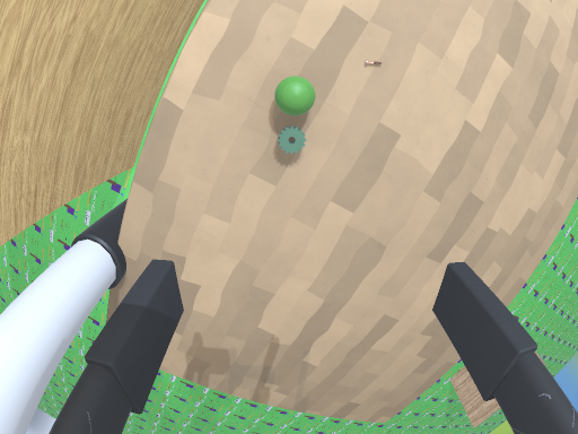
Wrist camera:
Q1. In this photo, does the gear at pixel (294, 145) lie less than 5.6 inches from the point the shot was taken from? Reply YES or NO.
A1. NO

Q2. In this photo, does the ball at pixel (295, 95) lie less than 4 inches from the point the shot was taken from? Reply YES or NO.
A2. NO

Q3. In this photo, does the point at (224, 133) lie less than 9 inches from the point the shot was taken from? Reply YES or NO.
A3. NO

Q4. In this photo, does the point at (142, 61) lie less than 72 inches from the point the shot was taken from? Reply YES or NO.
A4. YES

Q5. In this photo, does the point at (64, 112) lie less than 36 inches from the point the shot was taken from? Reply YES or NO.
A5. YES

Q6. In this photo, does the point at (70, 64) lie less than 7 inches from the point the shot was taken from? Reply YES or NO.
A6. NO

